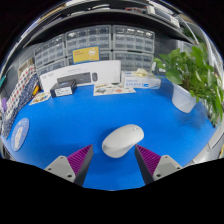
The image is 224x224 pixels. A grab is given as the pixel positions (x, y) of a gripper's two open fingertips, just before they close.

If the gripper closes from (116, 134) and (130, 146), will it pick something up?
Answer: No

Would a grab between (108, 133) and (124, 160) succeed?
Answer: Yes

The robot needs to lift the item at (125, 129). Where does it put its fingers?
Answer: [[111, 131], [134, 152]]

